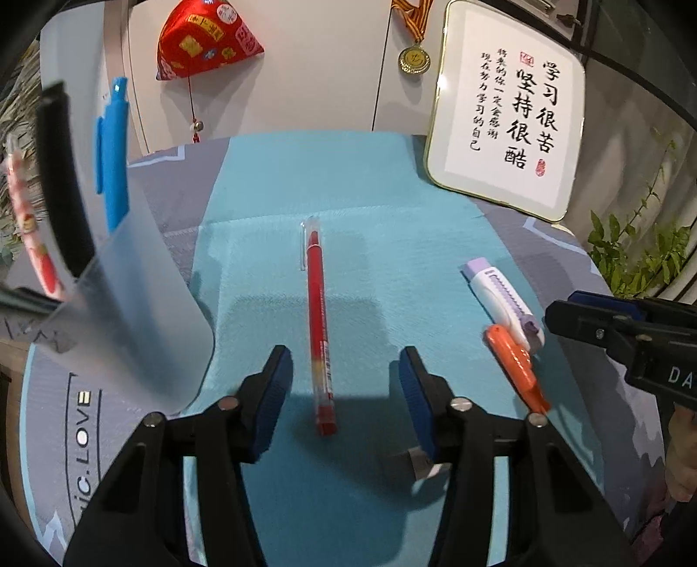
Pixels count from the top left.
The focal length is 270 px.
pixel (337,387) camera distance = 126 mm
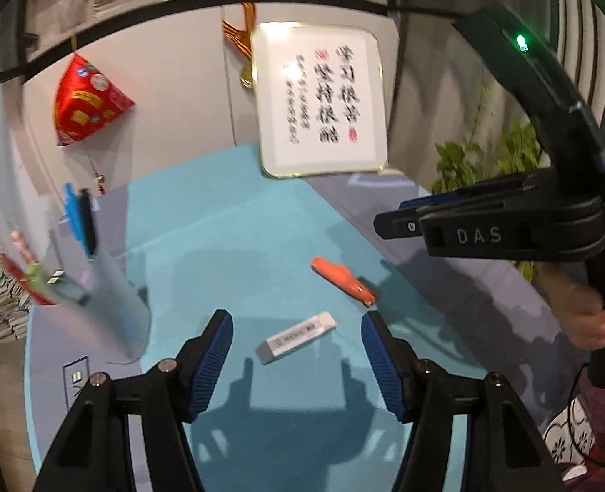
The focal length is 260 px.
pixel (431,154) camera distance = 766 mm
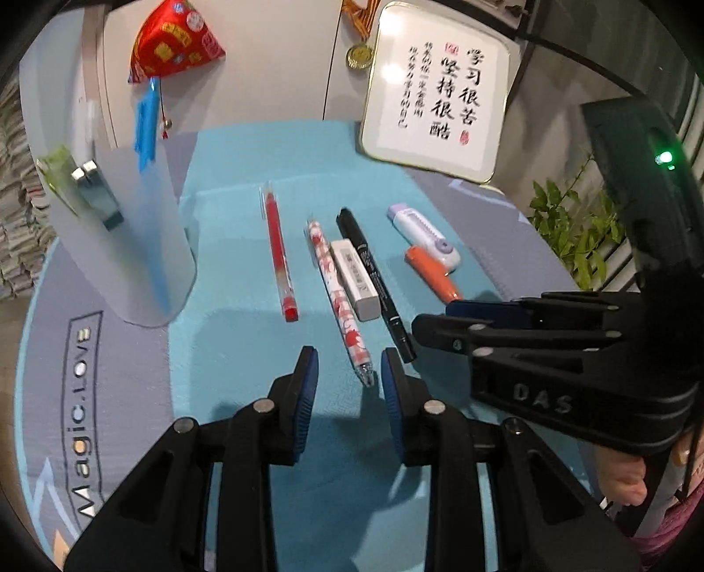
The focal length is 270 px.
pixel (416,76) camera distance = 254 mm
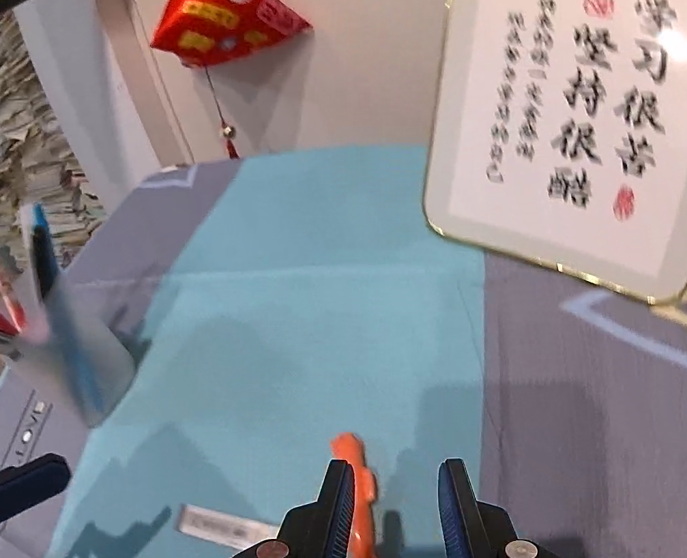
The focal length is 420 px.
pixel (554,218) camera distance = 245 mm
